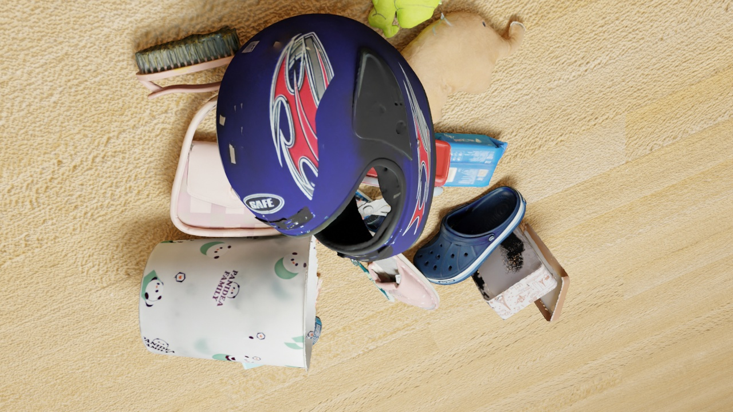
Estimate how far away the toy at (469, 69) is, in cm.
77.9
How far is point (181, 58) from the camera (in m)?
0.662
